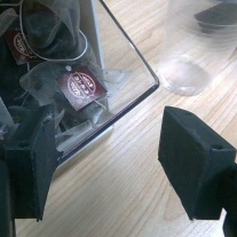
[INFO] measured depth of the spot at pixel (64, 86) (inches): 4.9
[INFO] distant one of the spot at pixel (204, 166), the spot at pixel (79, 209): spot at pixel (79, 209)
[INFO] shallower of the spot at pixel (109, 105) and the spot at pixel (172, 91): spot at pixel (109, 105)
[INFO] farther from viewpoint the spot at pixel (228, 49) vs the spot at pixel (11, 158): spot at pixel (228, 49)
